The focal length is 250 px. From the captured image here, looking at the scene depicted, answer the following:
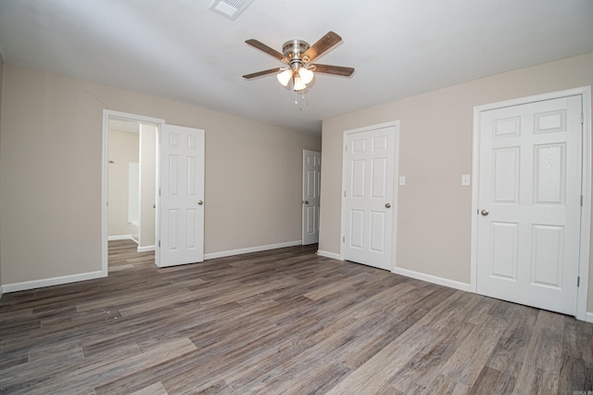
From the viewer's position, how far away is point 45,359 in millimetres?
1738

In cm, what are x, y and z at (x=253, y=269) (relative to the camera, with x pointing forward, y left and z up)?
(383, 65, -109)

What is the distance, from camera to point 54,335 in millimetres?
2027

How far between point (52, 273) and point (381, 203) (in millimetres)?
4431

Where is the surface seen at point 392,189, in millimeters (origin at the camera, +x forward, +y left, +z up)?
(3770, -1430, 117)

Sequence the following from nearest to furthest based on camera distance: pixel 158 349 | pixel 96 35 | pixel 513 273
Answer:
pixel 158 349, pixel 96 35, pixel 513 273

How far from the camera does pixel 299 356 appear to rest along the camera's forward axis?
1.80m

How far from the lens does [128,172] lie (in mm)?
6293

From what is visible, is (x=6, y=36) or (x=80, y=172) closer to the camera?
(x=6, y=36)

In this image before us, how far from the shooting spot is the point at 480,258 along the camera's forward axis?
299 cm

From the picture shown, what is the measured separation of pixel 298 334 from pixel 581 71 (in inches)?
142

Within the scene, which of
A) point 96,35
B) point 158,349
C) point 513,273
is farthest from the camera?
point 513,273

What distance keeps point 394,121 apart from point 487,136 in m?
1.19

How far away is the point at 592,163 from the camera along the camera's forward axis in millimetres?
2383

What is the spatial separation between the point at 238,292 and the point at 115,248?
3776 mm

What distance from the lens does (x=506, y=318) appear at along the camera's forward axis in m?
2.42

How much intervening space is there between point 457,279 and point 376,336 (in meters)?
1.71

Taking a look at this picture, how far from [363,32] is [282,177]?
352 cm

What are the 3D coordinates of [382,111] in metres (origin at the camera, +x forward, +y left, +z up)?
(3.87, -1.31, 1.31)

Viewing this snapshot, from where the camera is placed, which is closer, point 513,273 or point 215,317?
point 215,317

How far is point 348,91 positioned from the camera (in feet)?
11.1

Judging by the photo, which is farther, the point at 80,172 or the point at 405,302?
the point at 80,172

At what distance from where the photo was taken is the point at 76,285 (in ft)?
10.1
